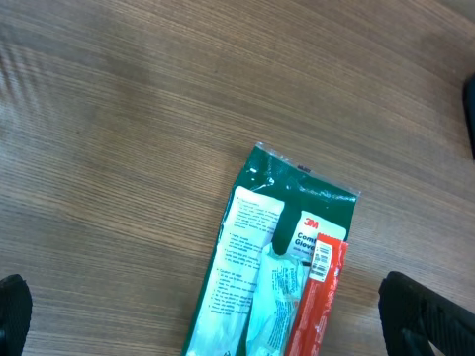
(1) Does the gripper lie to the left of the long red packet at (329, 253)? Answer in JSON.
Solution: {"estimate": true}
(2) Determine whether the gripper lies to the right or left of the package at (281, 275) in image coordinates. Answer in JSON.
Solution: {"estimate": "left"}
